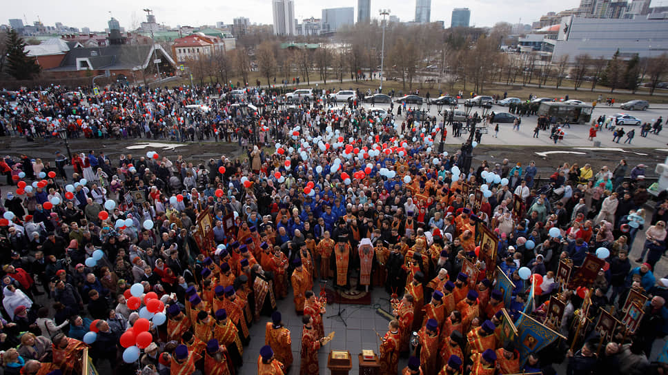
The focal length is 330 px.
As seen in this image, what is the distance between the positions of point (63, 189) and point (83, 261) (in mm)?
7939

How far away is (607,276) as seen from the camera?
7.27 metres

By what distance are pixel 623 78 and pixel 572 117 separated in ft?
87.4

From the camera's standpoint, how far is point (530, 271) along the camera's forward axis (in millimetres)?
6516

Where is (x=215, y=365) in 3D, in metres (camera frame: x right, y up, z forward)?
(-1.81, -2.73, 5.02)

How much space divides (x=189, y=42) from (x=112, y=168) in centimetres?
6755

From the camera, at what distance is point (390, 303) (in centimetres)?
800

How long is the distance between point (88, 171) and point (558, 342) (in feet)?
55.8

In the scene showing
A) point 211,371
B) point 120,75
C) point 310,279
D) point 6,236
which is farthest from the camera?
point 120,75

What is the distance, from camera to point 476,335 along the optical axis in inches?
207

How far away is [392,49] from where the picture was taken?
49219 millimetres

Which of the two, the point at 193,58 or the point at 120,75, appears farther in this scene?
the point at 193,58

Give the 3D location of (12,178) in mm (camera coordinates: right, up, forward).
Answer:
(-14493, 389, 14836)

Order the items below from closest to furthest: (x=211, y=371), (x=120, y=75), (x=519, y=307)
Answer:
(x=211, y=371), (x=519, y=307), (x=120, y=75)

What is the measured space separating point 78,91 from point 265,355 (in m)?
49.0

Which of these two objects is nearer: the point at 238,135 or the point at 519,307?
the point at 519,307

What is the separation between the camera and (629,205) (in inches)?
386

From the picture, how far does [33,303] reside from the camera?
7.48 m

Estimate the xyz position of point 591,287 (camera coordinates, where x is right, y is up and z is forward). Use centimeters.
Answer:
(526, -203, 671)

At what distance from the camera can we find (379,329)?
722cm

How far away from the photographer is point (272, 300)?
7.50 metres

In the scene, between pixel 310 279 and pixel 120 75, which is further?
pixel 120 75

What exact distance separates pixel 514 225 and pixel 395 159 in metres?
5.91
